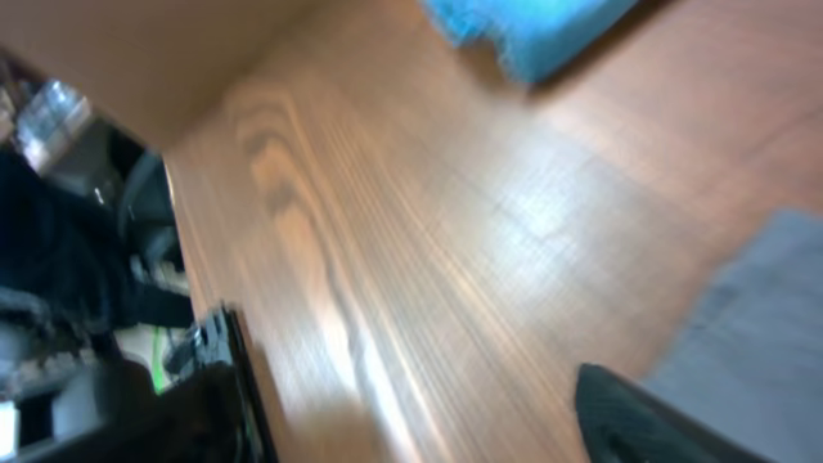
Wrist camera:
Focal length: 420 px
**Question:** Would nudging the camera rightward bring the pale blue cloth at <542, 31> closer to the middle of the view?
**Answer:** yes

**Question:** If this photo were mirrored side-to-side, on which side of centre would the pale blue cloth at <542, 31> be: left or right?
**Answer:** left

